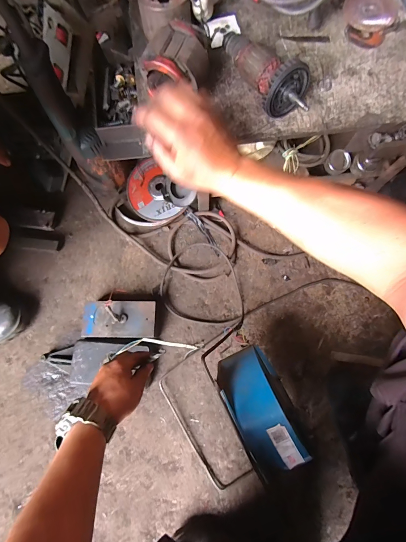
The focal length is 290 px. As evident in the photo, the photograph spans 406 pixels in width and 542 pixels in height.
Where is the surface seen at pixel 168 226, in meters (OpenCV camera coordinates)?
(-0.086, -0.112, 0.732)

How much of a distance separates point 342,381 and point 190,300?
384 mm

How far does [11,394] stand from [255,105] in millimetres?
772

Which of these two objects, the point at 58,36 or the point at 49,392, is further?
the point at 49,392

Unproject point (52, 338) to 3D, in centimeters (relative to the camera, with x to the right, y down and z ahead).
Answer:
(-35.2, 15.8, 67.8)

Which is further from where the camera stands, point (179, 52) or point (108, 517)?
point (108, 517)

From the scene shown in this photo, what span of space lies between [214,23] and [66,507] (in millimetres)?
733

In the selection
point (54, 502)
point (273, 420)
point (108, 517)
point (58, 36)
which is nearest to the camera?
point (54, 502)

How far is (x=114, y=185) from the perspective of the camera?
0.715 meters

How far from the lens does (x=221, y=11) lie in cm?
52.2

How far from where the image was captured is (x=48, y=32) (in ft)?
1.801

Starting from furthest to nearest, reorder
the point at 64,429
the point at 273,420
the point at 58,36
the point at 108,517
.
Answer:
the point at 108,517 > the point at 58,36 > the point at 273,420 > the point at 64,429

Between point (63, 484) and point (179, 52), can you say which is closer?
point (63, 484)

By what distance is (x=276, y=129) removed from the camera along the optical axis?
461 millimetres

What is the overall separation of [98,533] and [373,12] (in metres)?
1.107

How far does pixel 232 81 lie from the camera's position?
0.482 m

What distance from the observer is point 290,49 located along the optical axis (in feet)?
1.623

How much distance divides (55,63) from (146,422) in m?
0.759

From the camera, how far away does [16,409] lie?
0.645 metres

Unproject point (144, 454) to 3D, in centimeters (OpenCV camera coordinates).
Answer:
(-12.5, 39.6, 62.4)

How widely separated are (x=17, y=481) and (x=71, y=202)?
0.642 m

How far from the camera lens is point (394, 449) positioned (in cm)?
31.8

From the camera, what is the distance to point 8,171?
2.292 ft
